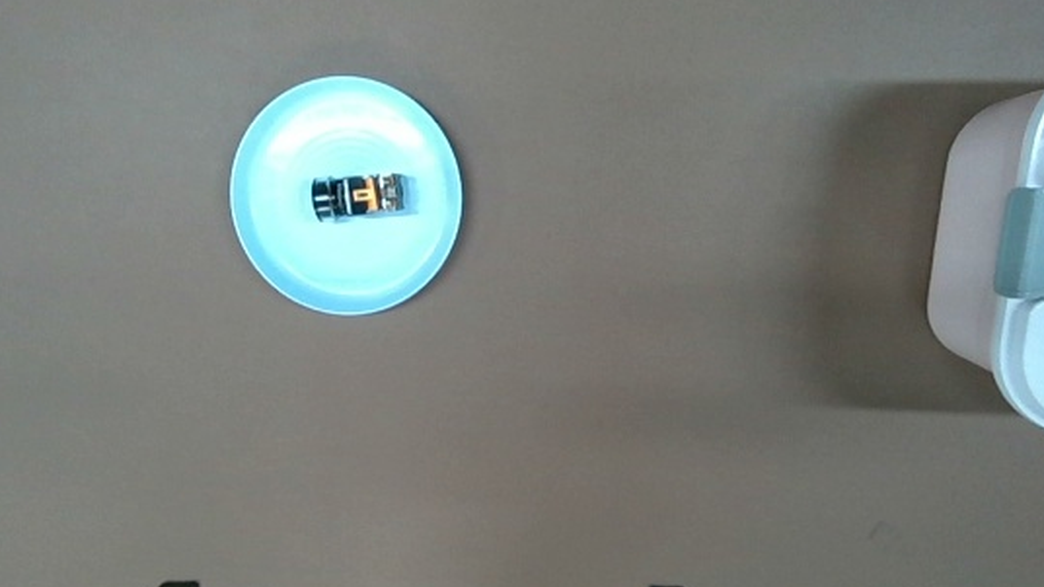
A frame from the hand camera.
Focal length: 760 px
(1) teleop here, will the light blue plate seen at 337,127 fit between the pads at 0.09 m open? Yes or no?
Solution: No
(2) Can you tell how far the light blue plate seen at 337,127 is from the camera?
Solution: Looks like 59.9 cm.
